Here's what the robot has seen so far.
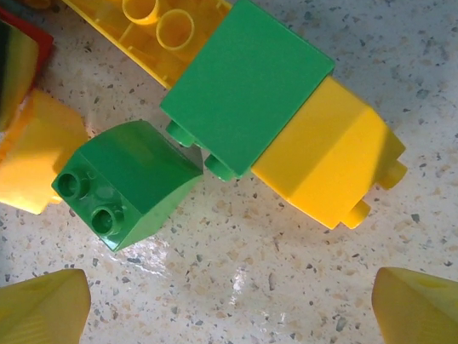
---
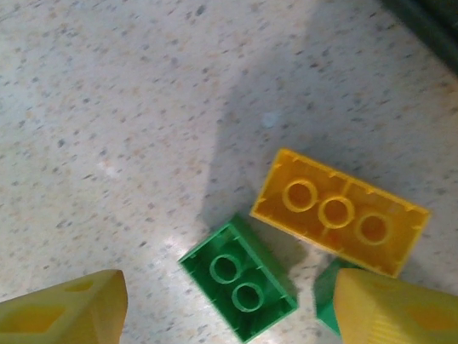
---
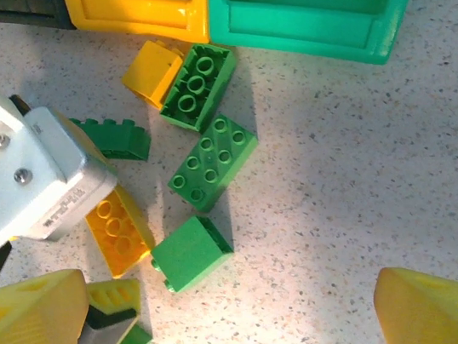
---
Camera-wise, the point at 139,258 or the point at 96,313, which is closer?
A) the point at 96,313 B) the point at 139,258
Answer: A
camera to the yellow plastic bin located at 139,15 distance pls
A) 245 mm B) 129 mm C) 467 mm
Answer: A
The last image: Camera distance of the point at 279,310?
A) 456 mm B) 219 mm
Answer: B
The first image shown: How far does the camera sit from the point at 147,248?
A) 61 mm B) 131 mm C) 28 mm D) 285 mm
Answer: B
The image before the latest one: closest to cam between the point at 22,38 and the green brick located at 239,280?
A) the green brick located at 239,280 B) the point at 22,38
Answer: A
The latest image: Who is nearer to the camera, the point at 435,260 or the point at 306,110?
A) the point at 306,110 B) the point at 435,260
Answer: B
